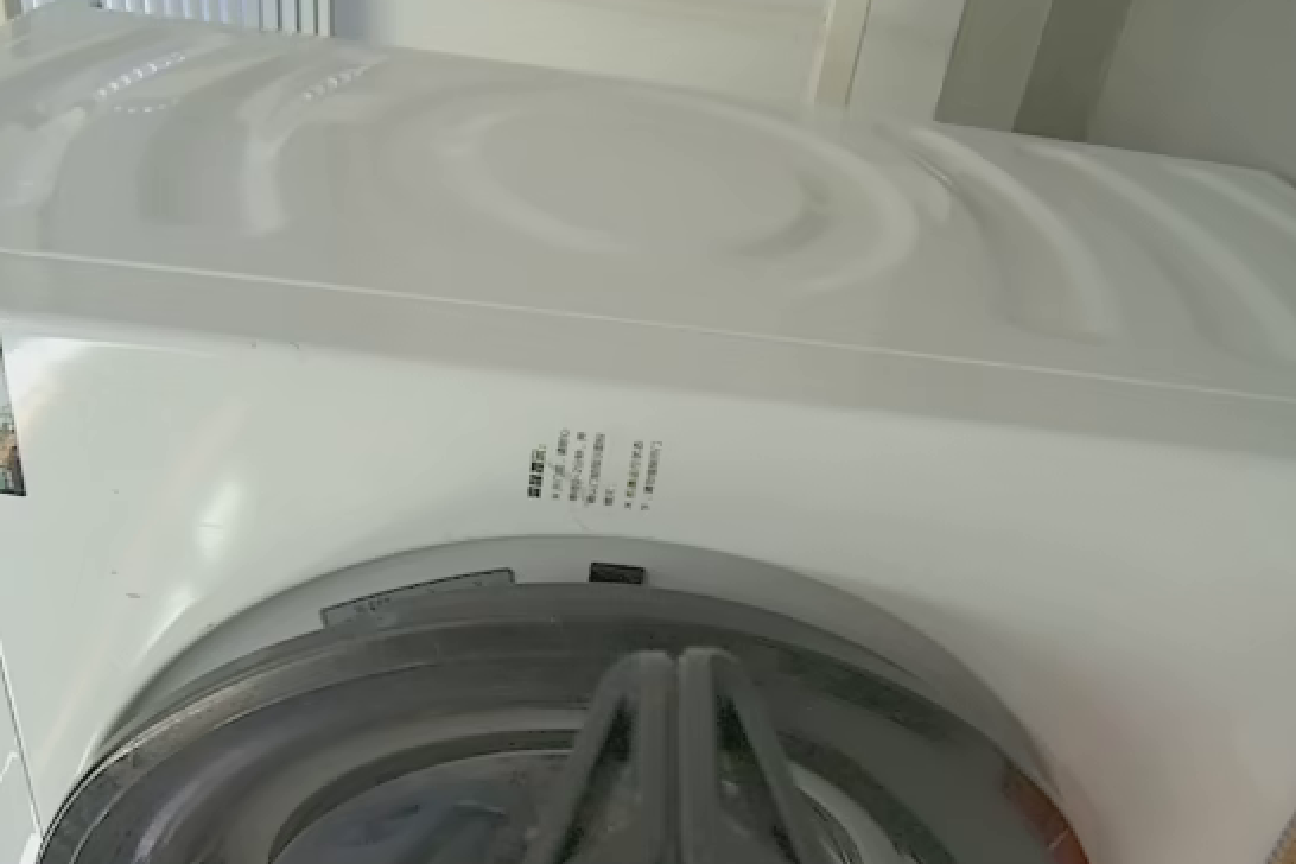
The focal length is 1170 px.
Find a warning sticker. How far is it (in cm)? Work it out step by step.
Location: (594, 468)
Opposite edges: (529, 461), (659, 477)
Apparent span = √((659 − 529)² + (477 − 461)²) = 131 px
Physical span ≈ 4.6 cm
Distance = focal length × physical span ÷ apparent span = 1170 × 4.6 ÷ 131 = 41.1 cm
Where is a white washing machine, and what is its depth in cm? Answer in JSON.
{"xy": [255, 390], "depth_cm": 40.0}
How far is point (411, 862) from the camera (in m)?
0.518
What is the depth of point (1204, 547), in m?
0.444
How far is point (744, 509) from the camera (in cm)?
42.3
